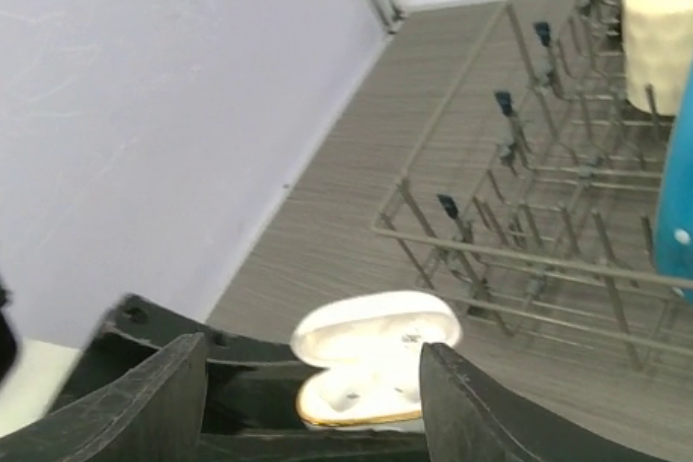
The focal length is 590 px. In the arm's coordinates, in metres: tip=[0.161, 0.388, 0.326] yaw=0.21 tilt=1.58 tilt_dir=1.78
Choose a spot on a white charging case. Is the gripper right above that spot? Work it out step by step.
White charging case: pixel (367, 340)
Spot straight below the gripper: (372, 415)
Error right in the picture ≈ 0.001 m
Error up in the picture ≈ 0.023 m
Picture right, in the arm's axes = (cos(yaw), sin(yaw)) = (cos(0.21), sin(0.21)) = (0.978, 0.208)
Picture up, in the arm's axes = (-sin(yaw), cos(yaw)) = (-0.208, 0.978)
Move = error right × picture right + error up × picture up = 0.001 × (0.978, 0.208) + 0.023 × (-0.208, 0.978) = (-0.004, 0.023) m
Goal = tip + move = (0.161, 0.388) + (-0.004, 0.023) = (0.157, 0.411) m
Distance to move = √((-0.004)² + 0.023²) = 0.023 m
Lined up (within 0.02 m)? 0.023 ≥ 0.02, so no
